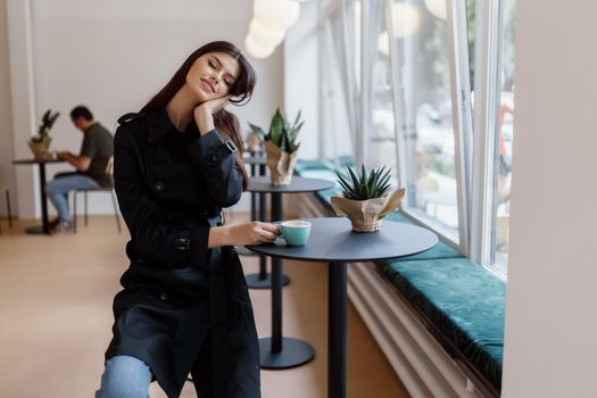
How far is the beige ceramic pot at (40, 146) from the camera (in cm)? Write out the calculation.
Endpoints: (27, 143), (50, 143)
Physical span ~ 23.6 cm
Span in pixels = 50 - 27 = 23 px
Focal length ~ 650 px
Depth = focal length * physical span / span in pixels = 650 * 23.6 / 23 = 667.0 cm
